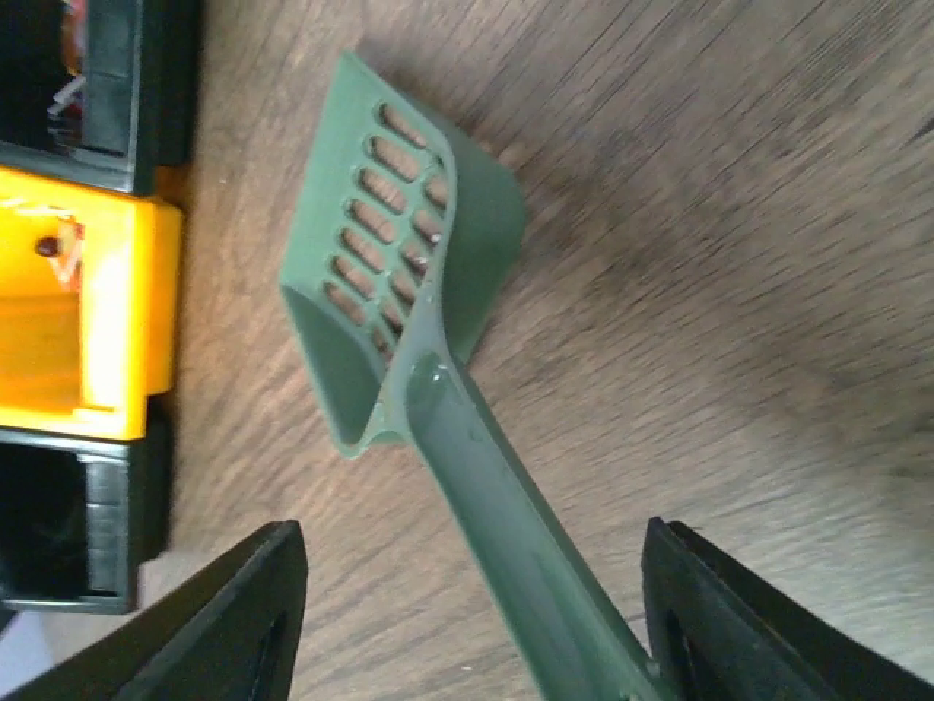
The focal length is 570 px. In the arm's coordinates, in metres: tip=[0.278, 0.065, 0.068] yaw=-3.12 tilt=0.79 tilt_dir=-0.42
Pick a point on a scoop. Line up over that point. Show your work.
Scoop: pixel (410, 222)
Spot straight below the gripper: (632, 470)
Gap right in the image ≈ -0.072 m
Gap up in the image ≈ 0.062 m
Image right, in the arm's axes = (cos(yaw), sin(yaw)) = (cos(-3.12), sin(-3.12)) = (-1.000, -0.022)
Image up, in the arm's axes = (-sin(yaw), cos(yaw)) = (0.022, -1.000)
Move = gap right × image right + gap up × image up = -0.072 × (-1.000, -0.022) + 0.062 × (0.022, -1.000) = (0.073, -0.060) m
Goal = tip + move = (0.278, 0.065) + (0.073, -0.060) = (0.351, 0.005) m
Length of the move = √(0.073² + (-0.060)²) = 0.094 m
Lined up to begin with (within 0.02 m)? 0.094 ≥ 0.02, so no
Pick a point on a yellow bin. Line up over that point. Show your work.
Yellow bin: pixel (89, 256)
Spot straight below the gripper: (632, 470)
Gap right in the image ≈ -0.232 m
Gap up in the image ≈ 0.055 m
Image right, in the arm's axes = (cos(yaw), sin(yaw)) = (cos(-3.12), sin(-3.12)) = (-1.000, -0.022)
Image up, in the arm's axes = (-sin(yaw), cos(yaw)) = (0.022, -1.000)
Move = gap right × image right + gap up × image up = -0.232 × (-1.000, -0.022) + 0.055 × (0.022, -1.000) = (0.233, -0.050) m
Goal = tip + move = (0.278, 0.065) + (0.233, -0.050) = (0.511, 0.015) m
Length of the move = √(0.233² + (-0.050)²) = 0.238 m
Lined up to begin with (within 0.02 m)? 0.238 ≥ 0.02, so no
